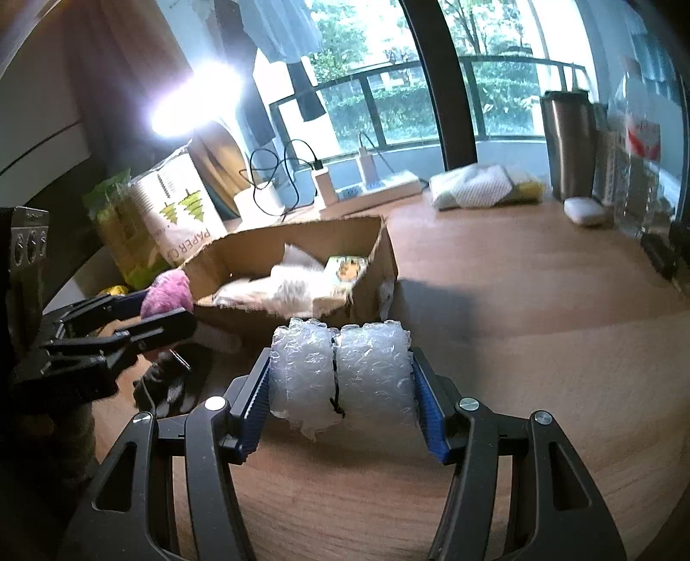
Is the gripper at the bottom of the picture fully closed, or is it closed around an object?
Closed around an object
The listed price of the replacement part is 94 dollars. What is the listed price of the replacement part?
The listed price of the replacement part is 94 dollars.
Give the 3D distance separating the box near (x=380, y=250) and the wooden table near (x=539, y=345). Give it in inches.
around 6.0 inches
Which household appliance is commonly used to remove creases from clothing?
An iron
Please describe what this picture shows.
A robotic gripper holds a bubble-wrapped object above a wooden table, with an open cardboard box, various household items and a bright window behind it.
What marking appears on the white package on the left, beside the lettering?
The white package is marked with green tree shapes.
